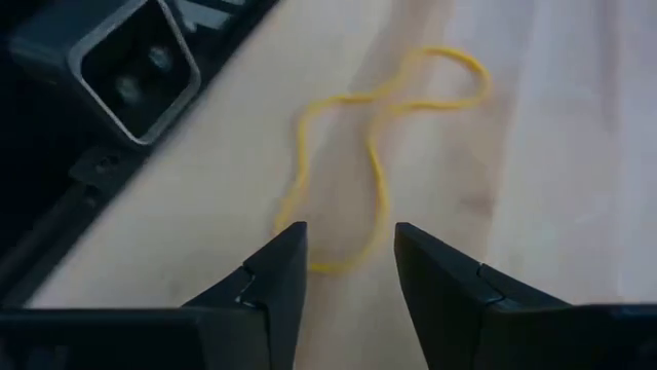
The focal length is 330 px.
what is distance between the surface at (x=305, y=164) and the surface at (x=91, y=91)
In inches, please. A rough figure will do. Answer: About 3 in.
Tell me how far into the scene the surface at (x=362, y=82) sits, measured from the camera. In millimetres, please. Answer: About 167 mm.
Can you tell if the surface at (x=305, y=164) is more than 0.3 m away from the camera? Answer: No.
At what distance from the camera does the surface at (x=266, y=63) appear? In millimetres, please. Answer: About 173 mm.
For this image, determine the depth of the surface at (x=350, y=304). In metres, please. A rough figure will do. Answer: About 0.12 m.
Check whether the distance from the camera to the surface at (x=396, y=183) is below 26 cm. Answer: Yes.
